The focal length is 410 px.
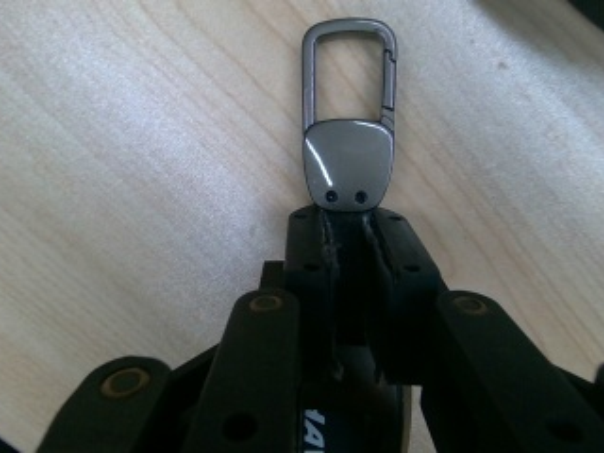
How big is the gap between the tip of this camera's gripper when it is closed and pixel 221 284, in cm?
3.4

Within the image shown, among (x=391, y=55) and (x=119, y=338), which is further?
(x=119, y=338)

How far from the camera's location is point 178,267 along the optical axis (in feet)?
0.367

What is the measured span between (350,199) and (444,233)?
36 millimetres

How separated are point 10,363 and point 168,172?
0.251 feet

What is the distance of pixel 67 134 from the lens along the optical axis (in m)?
0.104

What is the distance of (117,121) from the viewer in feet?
0.337

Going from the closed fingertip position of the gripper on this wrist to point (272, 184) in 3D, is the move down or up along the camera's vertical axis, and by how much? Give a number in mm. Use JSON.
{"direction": "up", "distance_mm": 17}

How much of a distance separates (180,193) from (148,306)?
0.034 meters

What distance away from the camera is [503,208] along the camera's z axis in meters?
0.104

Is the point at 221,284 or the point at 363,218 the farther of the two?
the point at 221,284

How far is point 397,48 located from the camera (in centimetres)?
9.6

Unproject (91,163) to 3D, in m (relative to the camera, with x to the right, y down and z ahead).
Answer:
(-0.054, -0.016, 0.106)

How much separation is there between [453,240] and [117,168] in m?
0.089

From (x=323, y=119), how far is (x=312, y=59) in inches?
0.65

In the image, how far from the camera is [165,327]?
11.6cm

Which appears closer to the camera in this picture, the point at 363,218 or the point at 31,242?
the point at 363,218

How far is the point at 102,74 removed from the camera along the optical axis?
0.100m

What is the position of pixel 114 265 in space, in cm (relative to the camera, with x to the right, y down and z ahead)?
(-5.1, 1.1, 11.3)

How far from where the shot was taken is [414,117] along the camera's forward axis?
0.099 metres

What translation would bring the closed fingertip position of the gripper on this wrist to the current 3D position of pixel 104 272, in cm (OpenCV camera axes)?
(-6.5, 0.6, 0.1)

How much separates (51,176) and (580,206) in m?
0.136

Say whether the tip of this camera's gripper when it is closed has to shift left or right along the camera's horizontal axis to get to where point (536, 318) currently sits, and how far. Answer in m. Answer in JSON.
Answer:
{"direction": "right", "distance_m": 0.053}

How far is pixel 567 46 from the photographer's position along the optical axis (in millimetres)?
94

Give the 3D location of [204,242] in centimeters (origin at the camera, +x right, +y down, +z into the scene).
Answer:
(-2.6, 0.4, 11.0)
